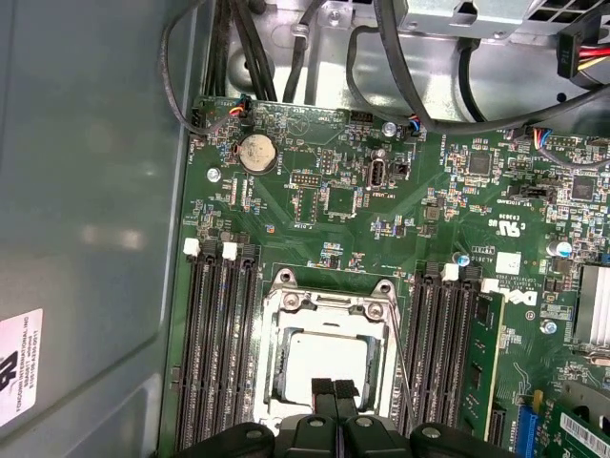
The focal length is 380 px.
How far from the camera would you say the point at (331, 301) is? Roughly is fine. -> 20 cm
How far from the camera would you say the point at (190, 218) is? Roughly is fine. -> 21 cm
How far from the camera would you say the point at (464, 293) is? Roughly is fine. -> 20 cm
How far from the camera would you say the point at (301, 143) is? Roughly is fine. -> 21 cm
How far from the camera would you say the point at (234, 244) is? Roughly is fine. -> 19 cm
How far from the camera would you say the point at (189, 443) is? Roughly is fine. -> 21 cm
